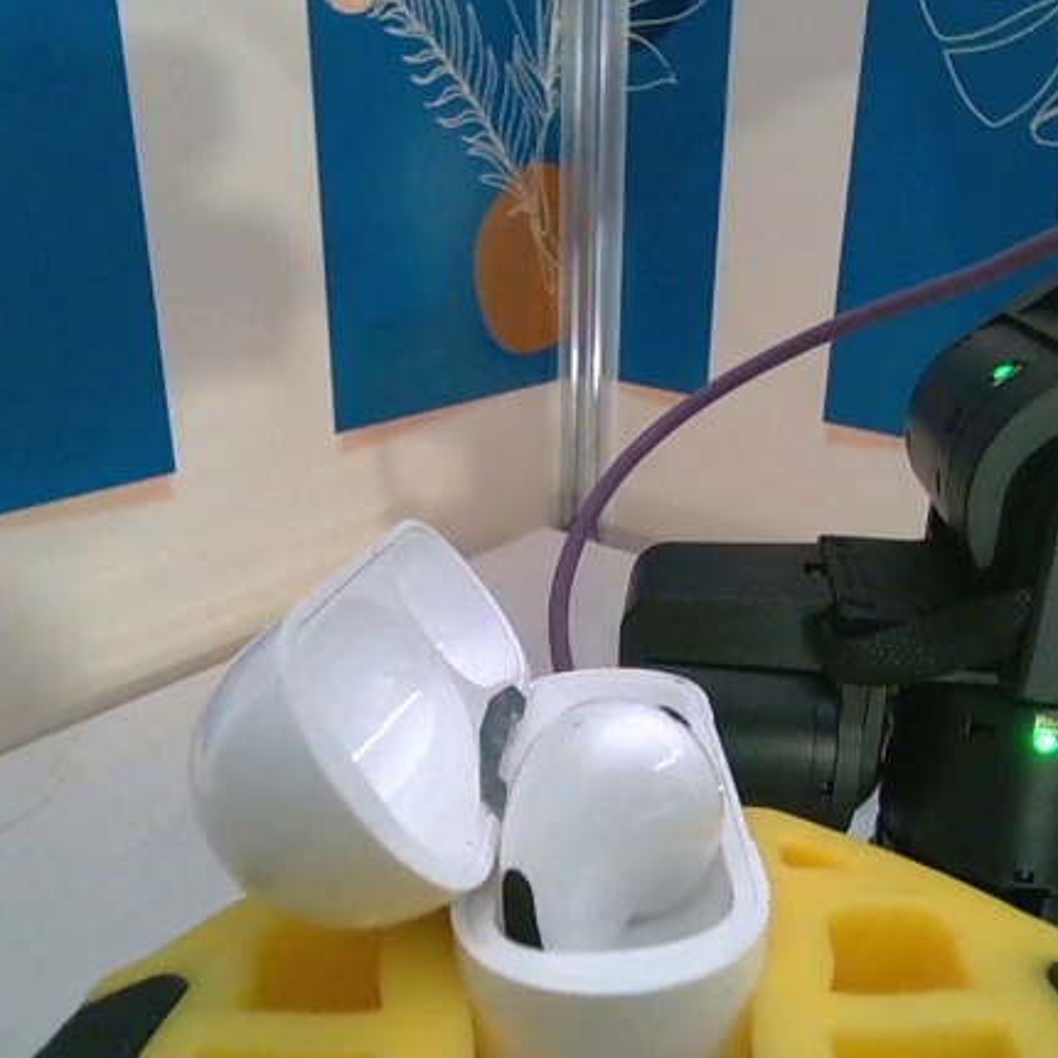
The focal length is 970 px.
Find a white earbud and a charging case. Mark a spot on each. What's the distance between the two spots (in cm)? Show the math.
White earbud: at (613, 820), depth ≈ 6.6 cm
Charging case: at (357, 734), depth ≈ 6.1 cm
Offset in the image plane ≈ 1.8 cm
Depth offset = 6.6 - 6.1 = 0.5 cm
Distance = √(offset in the image plane² + depth offset²) = √(1.8² + 0.5²) = 1.9 cm
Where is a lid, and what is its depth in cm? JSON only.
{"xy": [345, 800], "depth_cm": 5.6}
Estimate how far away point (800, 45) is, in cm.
72.1
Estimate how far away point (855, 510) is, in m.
0.787
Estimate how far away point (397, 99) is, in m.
0.690
